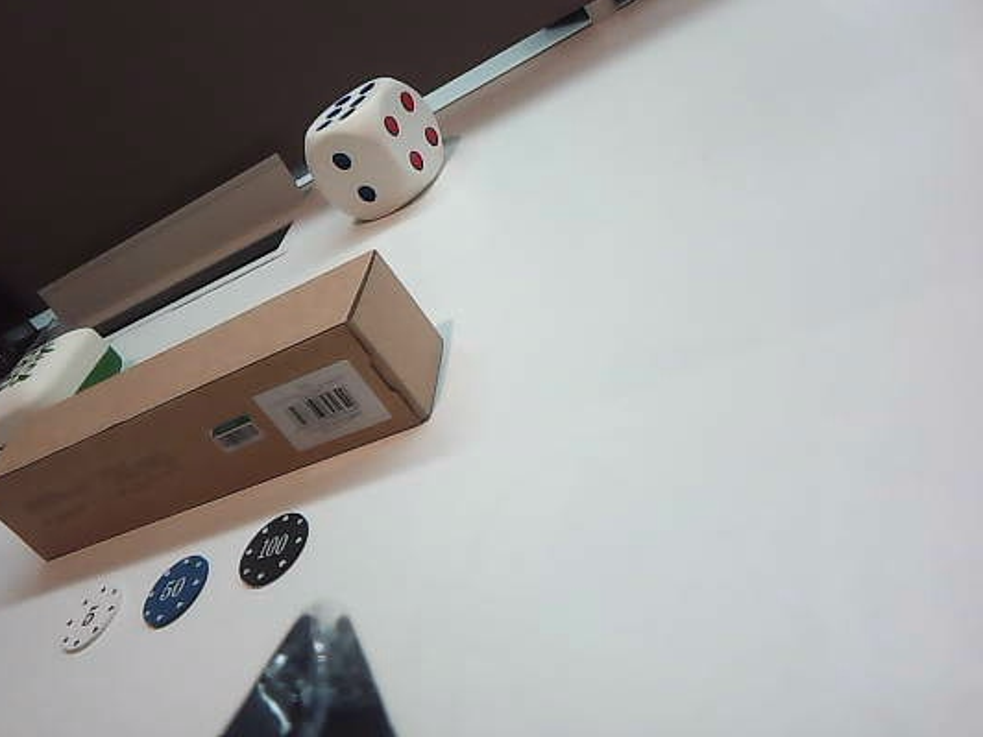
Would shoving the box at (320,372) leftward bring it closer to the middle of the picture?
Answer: no
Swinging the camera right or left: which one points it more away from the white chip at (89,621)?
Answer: right
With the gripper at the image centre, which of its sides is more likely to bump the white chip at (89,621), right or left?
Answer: left
